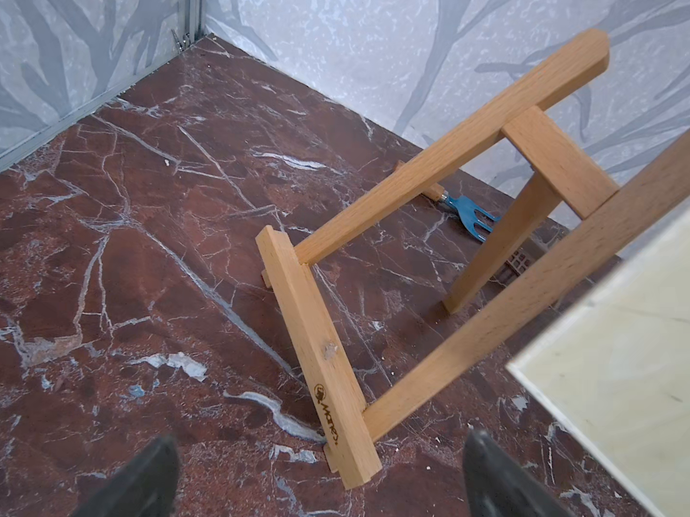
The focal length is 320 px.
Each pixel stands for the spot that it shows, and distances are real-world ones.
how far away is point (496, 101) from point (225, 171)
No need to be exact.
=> approx. 28 cm
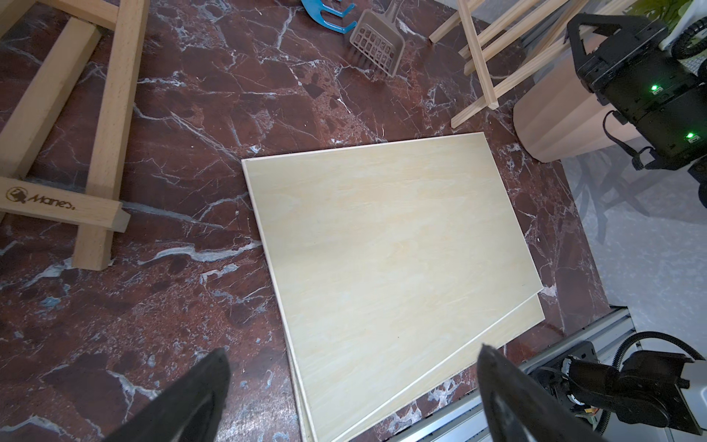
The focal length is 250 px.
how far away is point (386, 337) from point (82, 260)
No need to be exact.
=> approx. 31 cm
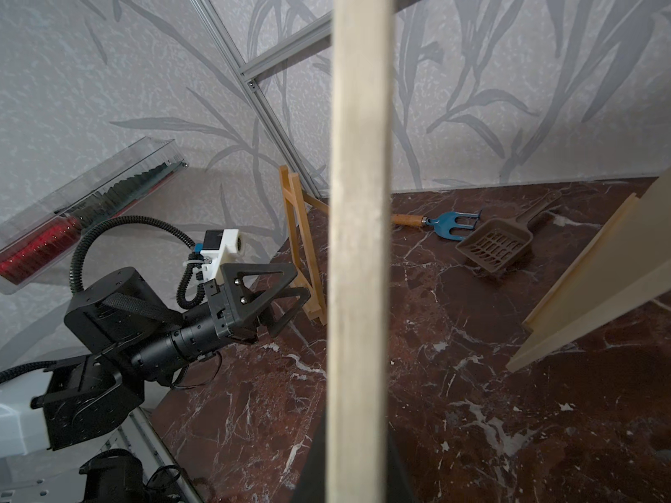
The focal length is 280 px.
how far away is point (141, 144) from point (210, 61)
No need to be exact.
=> approx. 28 cm
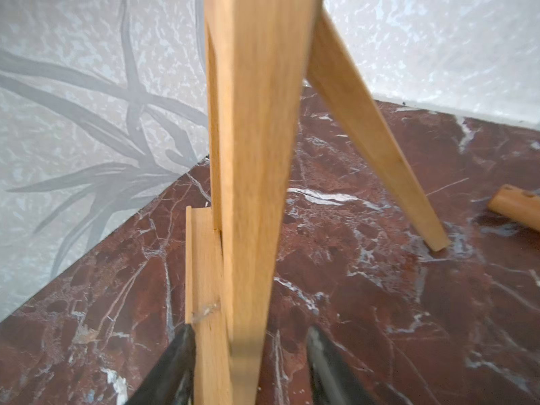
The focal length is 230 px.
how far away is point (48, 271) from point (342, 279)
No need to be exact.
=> approx. 48 cm
